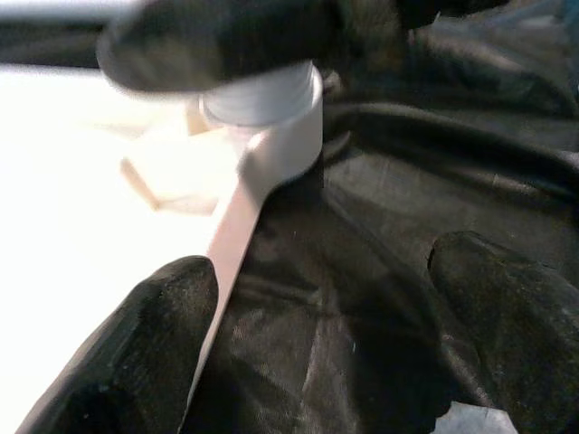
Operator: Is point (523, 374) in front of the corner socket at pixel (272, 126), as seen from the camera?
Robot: Yes.
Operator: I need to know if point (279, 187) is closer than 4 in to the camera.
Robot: No.
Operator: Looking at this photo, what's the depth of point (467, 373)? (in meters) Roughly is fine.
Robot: 0.13
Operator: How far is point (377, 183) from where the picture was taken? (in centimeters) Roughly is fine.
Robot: 17
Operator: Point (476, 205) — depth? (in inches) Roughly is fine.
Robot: 6
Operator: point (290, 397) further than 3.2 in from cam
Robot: Yes.
